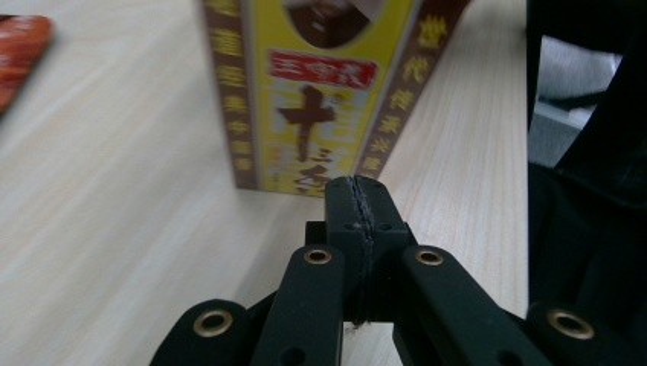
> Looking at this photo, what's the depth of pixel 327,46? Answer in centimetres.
That's 8.4 cm.
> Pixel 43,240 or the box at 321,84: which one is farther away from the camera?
My answer is pixel 43,240.
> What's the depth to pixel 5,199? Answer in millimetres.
Pixel 5,199 sits about 128 mm away.
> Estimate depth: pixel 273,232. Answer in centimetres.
I'd estimate 13.7 cm.
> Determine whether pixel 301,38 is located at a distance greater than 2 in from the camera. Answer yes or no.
Yes.
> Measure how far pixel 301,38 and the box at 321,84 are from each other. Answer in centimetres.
1.5 cm or so.
